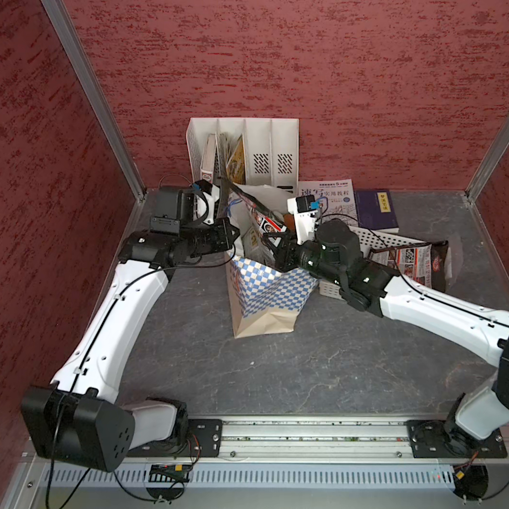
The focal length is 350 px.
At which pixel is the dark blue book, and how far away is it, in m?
(375, 209), 1.206 m
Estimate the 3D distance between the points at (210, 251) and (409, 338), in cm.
56.9
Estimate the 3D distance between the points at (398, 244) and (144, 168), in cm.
87.1
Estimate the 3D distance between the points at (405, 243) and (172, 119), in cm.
78.8
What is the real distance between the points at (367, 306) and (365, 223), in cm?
59.2
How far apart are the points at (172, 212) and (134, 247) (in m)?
0.082
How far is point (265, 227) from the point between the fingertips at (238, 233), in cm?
7.5
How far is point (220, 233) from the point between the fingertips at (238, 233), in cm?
10.7
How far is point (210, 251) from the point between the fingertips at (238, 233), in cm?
10.9
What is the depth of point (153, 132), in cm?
109.1
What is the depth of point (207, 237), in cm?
65.3
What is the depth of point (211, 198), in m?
0.699
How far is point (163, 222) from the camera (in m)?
0.573
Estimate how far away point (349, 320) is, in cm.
93.3
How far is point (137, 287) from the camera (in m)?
0.481
